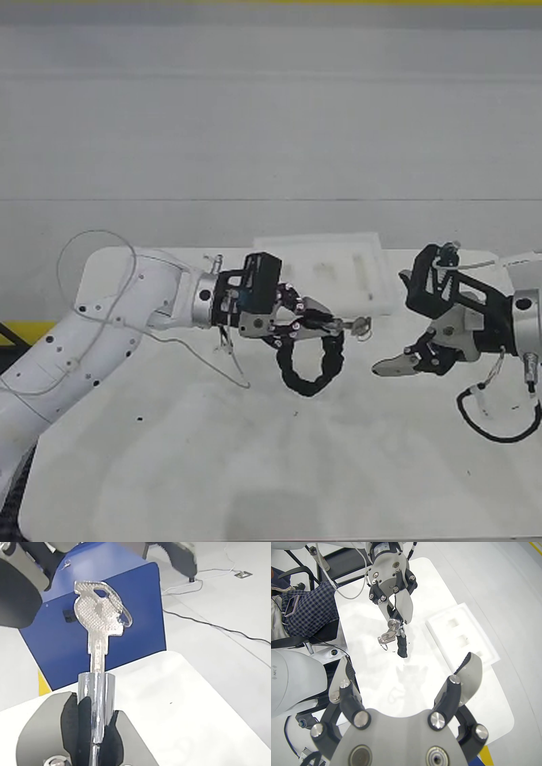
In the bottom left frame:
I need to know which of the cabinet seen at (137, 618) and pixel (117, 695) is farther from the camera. cabinet seen at (137, 618)
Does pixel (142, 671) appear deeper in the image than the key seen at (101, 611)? Yes
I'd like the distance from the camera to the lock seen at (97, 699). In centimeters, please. 11.5
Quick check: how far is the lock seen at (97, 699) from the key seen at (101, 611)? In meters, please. 0.052
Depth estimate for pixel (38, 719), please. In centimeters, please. 9.7
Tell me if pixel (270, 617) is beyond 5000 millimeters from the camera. No
